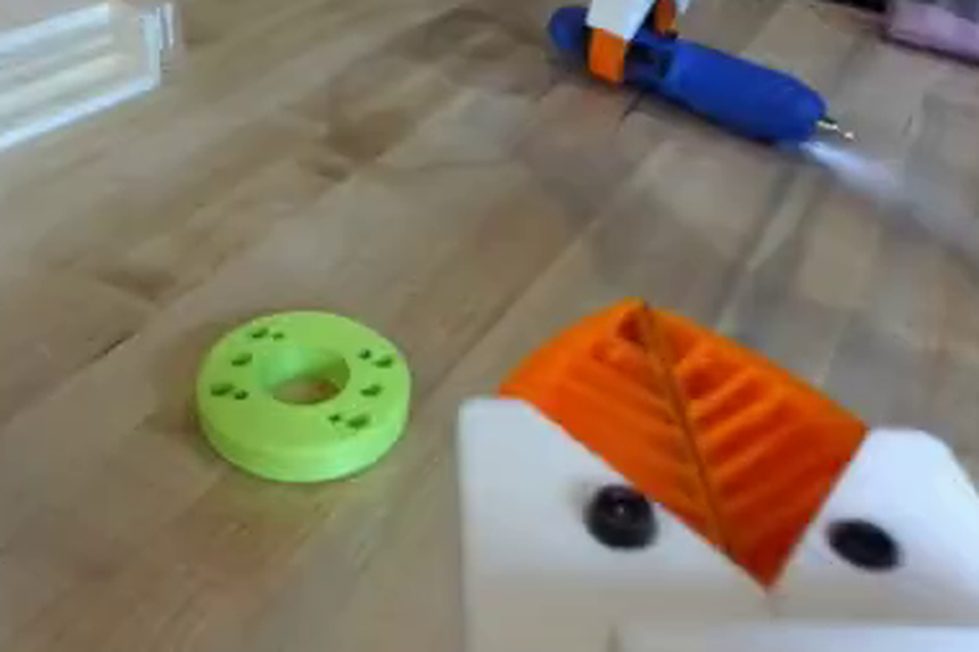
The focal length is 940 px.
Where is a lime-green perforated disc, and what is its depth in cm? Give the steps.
Location: (305, 377)
Endpoints: (197, 396), (408, 396)
Apparent span = 408 - 197 = 211 px
Physical span ≈ 8.7 cm
Depth = focal length * physical span / apparent span = 940 * 8.7 / 211 = 38.8 cm
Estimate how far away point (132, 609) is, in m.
0.33
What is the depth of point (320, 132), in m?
0.62
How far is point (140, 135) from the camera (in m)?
0.60
